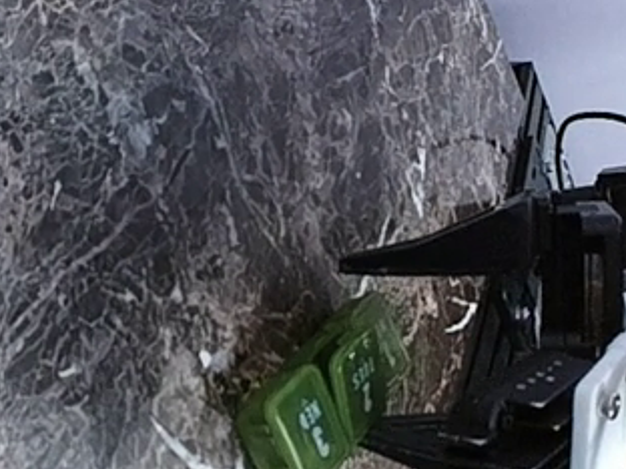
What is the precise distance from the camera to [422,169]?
39.7cm

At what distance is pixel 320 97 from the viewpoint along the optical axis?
31.2 cm

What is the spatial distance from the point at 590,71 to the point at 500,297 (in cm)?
32.3

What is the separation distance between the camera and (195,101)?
23.9 centimetres

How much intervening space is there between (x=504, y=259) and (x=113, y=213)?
12.4 centimetres

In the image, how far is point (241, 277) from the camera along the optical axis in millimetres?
248

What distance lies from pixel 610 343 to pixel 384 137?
187 mm

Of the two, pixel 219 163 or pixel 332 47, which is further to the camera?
pixel 332 47

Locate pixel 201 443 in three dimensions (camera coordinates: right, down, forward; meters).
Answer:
(-0.036, 0.070, 0.220)

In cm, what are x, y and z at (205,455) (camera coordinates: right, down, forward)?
(-3.5, 7.4, 22.1)

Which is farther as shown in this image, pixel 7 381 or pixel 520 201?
pixel 520 201

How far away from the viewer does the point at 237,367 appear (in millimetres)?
241

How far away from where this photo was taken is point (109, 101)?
0.673 ft

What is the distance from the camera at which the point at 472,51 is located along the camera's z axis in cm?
51.4

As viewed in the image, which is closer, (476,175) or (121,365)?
(121,365)

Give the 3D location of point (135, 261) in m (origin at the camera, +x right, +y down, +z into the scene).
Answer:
(-0.054, 0.008, 0.207)

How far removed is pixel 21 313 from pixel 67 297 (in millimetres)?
16

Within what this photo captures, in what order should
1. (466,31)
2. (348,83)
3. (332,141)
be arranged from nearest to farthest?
1. (332,141)
2. (348,83)
3. (466,31)

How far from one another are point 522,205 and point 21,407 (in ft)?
0.529

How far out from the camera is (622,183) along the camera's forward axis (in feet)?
1.485

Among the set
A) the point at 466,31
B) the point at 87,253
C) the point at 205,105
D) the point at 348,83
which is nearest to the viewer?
the point at 87,253

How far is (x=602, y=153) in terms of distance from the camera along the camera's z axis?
0.721 m

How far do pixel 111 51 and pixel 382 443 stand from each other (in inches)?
6.72
